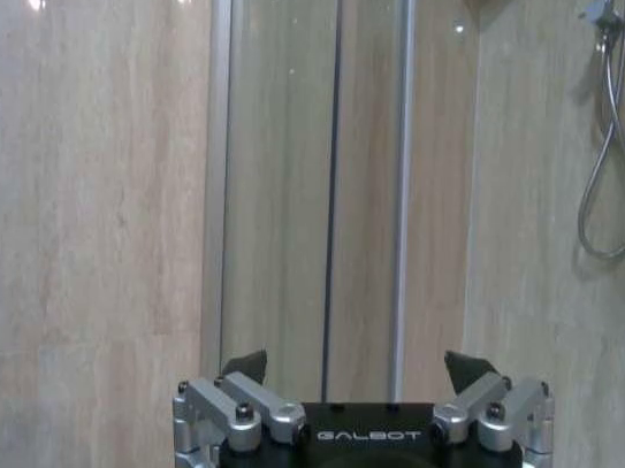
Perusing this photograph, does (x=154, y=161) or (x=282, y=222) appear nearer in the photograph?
(x=154, y=161)

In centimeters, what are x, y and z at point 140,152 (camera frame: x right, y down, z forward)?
(-29.8, -10.7, 67.8)

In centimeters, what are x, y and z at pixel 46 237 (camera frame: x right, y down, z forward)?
(-41.5, 0.4, 61.6)

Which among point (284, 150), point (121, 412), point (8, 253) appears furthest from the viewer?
point (284, 150)

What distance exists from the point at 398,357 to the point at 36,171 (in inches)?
22.99

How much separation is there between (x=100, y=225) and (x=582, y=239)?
1.052m

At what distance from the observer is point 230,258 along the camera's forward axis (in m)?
0.729

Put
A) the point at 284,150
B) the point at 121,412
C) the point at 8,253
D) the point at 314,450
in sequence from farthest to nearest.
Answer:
the point at 284,150
the point at 121,412
the point at 8,253
the point at 314,450

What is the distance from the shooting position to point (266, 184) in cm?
78.0

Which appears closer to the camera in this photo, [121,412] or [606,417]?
[121,412]

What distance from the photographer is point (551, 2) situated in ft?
3.207

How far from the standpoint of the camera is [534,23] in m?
1.013

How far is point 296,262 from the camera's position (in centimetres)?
83.4

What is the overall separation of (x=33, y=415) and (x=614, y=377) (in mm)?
1156

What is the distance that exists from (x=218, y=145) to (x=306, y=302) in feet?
1.059

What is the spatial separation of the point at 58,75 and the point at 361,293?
69.5 centimetres

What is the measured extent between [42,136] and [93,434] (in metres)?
0.375

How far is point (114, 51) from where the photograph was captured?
25.71 inches

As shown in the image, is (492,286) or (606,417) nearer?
(606,417)

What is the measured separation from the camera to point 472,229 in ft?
3.718

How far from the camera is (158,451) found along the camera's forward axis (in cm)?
71.0

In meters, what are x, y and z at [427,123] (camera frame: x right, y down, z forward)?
(0.331, -0.236, 1.054)

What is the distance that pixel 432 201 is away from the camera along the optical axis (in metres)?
1.077
